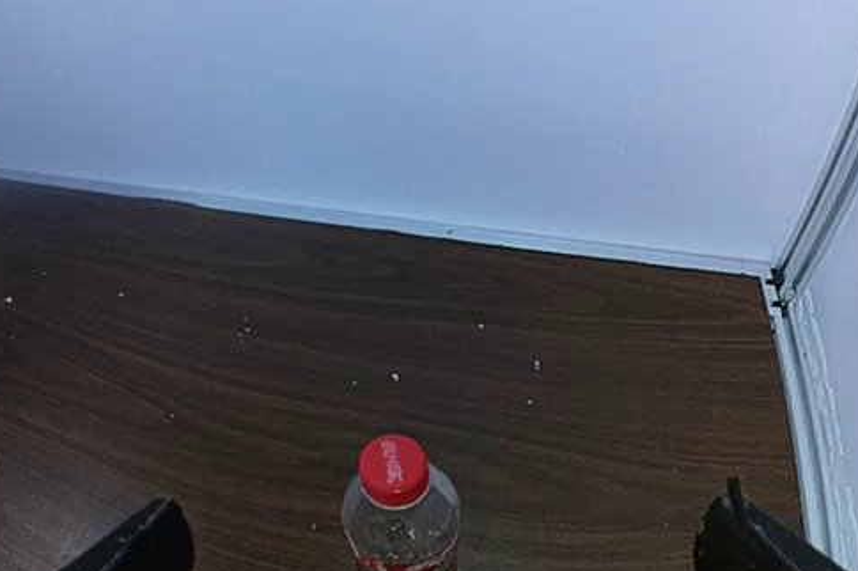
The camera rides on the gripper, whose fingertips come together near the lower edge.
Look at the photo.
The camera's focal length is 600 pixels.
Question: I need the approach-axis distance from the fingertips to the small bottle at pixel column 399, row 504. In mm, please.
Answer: 110

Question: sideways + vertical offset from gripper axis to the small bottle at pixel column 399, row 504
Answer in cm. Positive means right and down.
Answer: [-1.9, 12.2]

